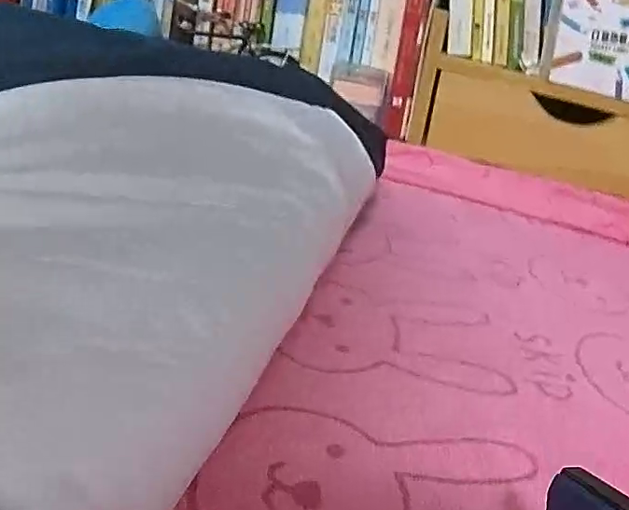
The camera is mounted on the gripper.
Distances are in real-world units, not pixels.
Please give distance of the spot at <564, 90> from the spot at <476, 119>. 0.077 m or so.
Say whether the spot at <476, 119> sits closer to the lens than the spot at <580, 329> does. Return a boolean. false
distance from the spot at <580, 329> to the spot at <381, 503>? Close to 0.164 m.
